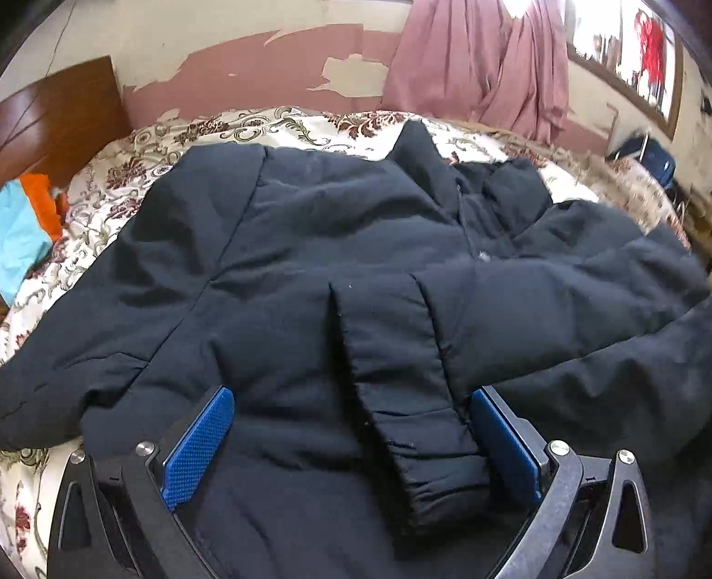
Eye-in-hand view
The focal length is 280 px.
estimated depth of the sleeve cuff at (431, 466) (centimetres): 8.1
estimated depth of the spot at (210, 297) (centimetres): 13.1
estimated depth of the spot at (296, 246) (centimetres): 15.5
estimated depth of the spot at (130, 262) (centimetres): 13.3
estimated depth of the spot at (157, 260) (centimetres): 13.5
estimated depth of the spot at (264, 489) (centimetres): 7.9
the spot at (368, 207) observed depth (centimetres): 18.2
camera depth of the spot at (226, 380) (centimetres): 10.7
